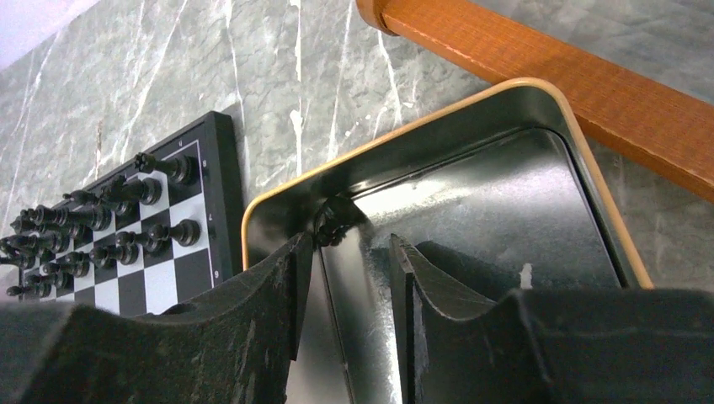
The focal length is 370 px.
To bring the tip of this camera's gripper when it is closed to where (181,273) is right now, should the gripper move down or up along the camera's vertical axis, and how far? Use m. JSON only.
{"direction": "down", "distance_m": 0.023}

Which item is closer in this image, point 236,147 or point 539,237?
point 539,237

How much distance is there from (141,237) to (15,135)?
1.145 feet

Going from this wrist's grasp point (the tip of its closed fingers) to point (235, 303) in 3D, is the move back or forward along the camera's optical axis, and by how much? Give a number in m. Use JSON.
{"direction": "back", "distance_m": 0.072}

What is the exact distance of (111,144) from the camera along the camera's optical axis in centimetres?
30.0

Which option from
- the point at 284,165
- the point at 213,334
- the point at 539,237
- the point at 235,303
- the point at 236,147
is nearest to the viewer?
the point at 213,334

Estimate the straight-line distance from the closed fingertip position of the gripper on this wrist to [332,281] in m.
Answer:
0.03

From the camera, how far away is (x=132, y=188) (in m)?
0.22

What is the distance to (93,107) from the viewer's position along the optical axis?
0.32 m

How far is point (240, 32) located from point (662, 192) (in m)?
0.23

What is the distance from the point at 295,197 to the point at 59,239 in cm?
25.4

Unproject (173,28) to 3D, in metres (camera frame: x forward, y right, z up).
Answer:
(0.269, -0.141, 0.128)

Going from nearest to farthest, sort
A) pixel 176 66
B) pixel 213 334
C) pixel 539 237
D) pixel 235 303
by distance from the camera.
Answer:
pixel 213 334, pixel 235 303, pixel 539 237, pixel 176 66

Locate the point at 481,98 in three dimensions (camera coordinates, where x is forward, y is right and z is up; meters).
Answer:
(0.100, 0.032, 0.028)

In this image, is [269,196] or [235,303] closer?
[235,303]

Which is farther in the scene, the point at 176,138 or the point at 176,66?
the point at 176,66

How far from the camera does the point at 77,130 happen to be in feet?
1.10

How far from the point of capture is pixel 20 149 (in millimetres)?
403

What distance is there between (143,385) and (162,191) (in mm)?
212

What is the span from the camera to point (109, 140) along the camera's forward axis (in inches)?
11.88

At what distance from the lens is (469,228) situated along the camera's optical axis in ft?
0.47

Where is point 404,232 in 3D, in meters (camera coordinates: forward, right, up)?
(0.157, 0.018, -0.014)

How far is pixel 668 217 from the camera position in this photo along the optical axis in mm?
115

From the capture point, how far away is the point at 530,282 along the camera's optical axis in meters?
0.13

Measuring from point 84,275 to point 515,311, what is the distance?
0.32 meters

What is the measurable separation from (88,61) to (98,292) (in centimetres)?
22.3

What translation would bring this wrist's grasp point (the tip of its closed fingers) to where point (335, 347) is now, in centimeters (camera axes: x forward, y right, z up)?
(2.0, -0.7, -5.0)
